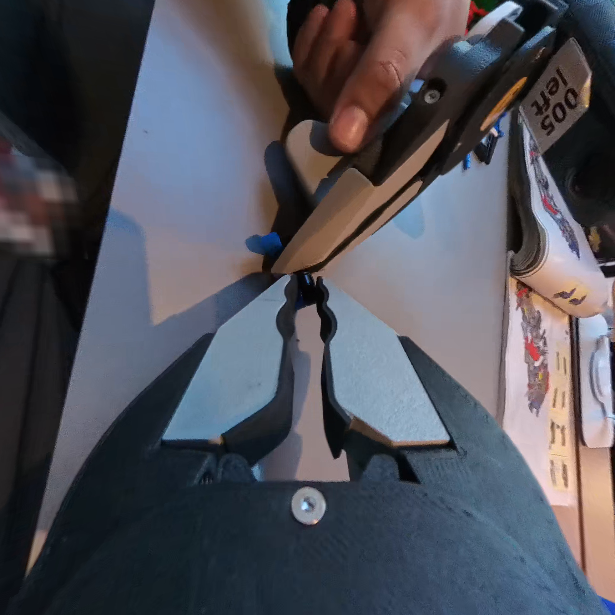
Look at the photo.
Input: Please report the distance between the lens and the printed sheet at (531, 354). Answer in centimeters. Leave out the unit.
Output: 32.9
Input: Please report the distance between the lens and the small black pin at (305, 282). Answer in centimeters. Leave out the unit.
Output: 14.5
Input: Please report the distance between the lens and point (46, 395). Answer in centimeters. Leave out the unit.
Output: 12.1
Input: Please report the distance between the lens and the blue beam at (268, 242). Answer in centimeters. Leave out the unit.
Output: 15.5
Input: Please report the distance between the lens and the dark chair at (613, 76). Answer in centimeters. Leave out the unit.
Output: 11.4
Input: Please report the distance between the lens and point (569, 455). Answer in centimeters. Leave out the unit.
Output: 36.8
Input: Which is more close to camera, point (117, 412) or the white booklet at (557, 254)?
Output: point (117, 412)
Input: Any idea how far the small black pin at (305, 282) is from the blue beam at (268, 242), in centimeters? Leave out the unit.
Output: 3.2
